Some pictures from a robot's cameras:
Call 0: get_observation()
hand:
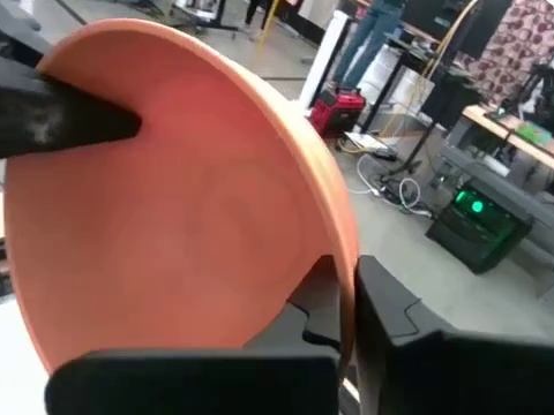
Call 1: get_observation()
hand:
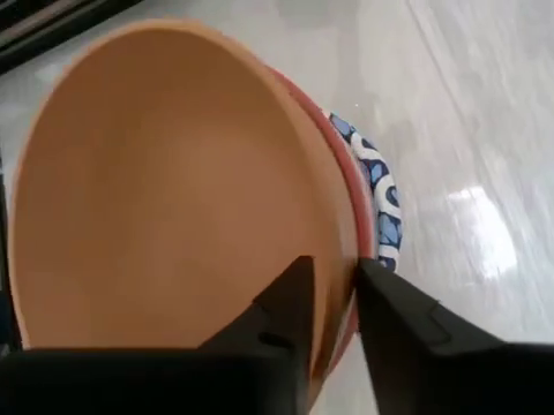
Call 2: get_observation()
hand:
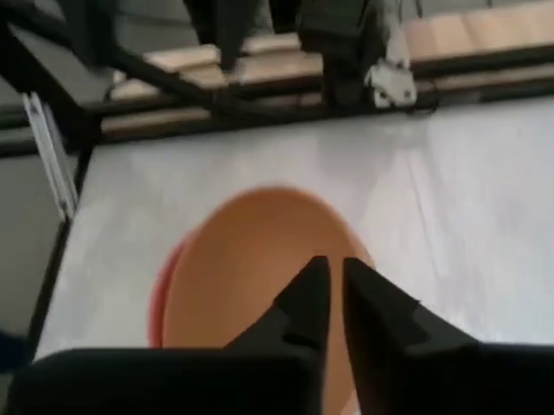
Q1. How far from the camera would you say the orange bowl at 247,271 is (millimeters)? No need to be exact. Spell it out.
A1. Two hundred ninety-four millimetres.

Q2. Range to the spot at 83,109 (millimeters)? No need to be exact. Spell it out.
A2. Four hundred ninety-seven millimetres.

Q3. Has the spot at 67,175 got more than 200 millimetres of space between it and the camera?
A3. Yes.

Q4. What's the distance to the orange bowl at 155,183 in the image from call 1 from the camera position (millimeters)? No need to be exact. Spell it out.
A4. One hundred seventy millimetres.

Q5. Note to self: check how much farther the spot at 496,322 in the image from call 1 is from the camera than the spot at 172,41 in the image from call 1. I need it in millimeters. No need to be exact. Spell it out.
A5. One hundred fourteen millimetres.

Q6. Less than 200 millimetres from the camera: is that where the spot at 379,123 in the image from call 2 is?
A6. No.

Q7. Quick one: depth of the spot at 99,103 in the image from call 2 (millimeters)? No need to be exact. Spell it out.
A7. Five hundred thirty-one millimetres.

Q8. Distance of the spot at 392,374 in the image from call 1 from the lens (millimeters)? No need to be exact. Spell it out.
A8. Seventy-two millimetres.

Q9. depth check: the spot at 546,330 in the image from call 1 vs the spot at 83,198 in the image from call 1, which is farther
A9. The spot at 546,330 in the image from call 1.

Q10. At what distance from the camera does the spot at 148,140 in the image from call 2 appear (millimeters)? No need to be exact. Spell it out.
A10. Five hundred forty-three millimetres.

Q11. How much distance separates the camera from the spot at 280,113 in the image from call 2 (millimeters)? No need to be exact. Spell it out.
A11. Five hundred three millimetres.

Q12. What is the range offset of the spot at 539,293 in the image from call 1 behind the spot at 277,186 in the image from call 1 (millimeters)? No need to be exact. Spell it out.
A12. Eighty-seven millimetres.

